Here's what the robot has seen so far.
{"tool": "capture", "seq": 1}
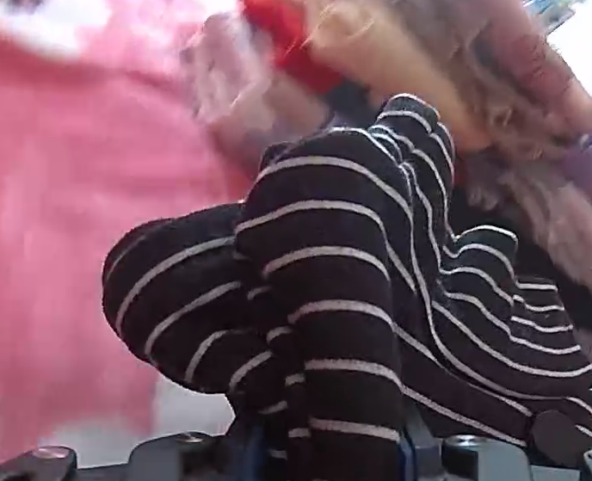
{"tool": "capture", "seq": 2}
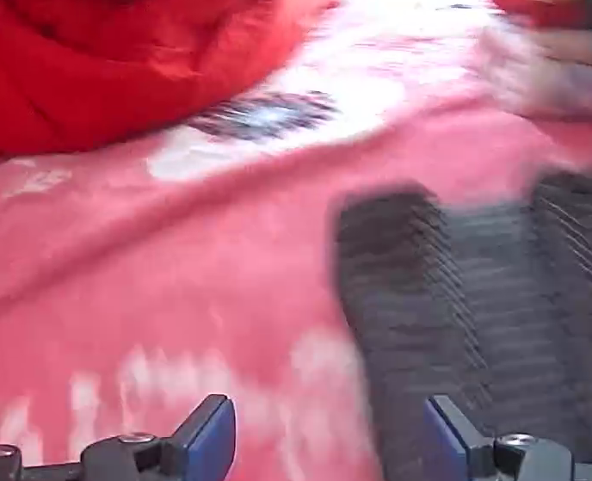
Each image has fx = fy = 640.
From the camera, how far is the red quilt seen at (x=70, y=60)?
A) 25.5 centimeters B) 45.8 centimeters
B)
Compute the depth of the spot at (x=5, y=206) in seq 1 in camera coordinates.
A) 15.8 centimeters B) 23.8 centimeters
B)
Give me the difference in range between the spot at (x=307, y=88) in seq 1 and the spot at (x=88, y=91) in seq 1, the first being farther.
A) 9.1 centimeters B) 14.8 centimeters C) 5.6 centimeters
A)
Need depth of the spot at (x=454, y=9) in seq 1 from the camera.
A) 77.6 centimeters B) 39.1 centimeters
B)
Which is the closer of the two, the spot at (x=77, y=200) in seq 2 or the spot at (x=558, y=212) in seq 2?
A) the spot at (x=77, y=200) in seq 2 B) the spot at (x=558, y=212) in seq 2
B)
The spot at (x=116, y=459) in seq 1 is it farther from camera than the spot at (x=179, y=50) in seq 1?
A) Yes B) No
B)
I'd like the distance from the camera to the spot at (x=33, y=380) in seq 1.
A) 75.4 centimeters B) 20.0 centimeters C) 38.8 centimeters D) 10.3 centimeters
B)
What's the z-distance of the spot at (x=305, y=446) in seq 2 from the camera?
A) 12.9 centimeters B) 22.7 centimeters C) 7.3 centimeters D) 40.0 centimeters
B)
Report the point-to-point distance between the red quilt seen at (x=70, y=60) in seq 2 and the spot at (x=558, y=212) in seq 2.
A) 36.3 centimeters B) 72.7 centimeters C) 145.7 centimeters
A)
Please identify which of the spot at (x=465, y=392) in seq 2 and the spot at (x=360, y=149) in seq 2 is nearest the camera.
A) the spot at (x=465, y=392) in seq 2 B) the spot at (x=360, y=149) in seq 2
A)
